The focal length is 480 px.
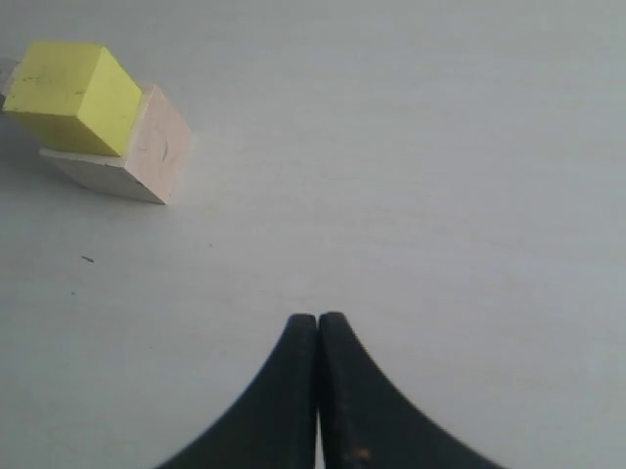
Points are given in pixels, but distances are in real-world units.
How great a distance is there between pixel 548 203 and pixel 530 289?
0.075m

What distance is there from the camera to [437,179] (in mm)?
421

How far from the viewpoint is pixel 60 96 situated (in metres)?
0.336

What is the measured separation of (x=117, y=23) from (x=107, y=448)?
43.0 centimetres

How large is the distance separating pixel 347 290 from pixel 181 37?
1.075 ft

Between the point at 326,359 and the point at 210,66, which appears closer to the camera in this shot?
the point at 326,359

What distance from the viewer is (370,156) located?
1.438 feet

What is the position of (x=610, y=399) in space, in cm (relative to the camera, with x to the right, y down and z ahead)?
(21.2, 13.0, 34.3)

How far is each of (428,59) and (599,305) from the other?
26.1cm

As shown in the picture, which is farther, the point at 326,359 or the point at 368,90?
the point at 368,90

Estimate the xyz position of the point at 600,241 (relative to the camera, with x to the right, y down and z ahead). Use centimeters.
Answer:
(22.7, 2.1, 38.3)

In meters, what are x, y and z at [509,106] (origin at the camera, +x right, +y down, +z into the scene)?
(0.178, -0.099, 0.436)

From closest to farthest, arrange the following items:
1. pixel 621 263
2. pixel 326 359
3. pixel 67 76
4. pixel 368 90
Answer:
pixel 326 359 → pixel 67 76 → pixel 621 263 → pixel 368 90

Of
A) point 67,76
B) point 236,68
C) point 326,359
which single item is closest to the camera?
point 326,359

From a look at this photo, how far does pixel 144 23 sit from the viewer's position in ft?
1.752

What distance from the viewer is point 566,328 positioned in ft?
1.192

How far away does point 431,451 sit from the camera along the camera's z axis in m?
0.064

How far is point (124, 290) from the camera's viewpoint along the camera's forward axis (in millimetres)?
428

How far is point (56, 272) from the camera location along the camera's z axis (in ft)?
1.456

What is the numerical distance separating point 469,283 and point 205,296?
0.219 meters

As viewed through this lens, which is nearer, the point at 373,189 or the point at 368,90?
the point at 373,189

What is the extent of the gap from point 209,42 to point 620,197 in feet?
1.351

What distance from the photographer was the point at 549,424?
34.3cm
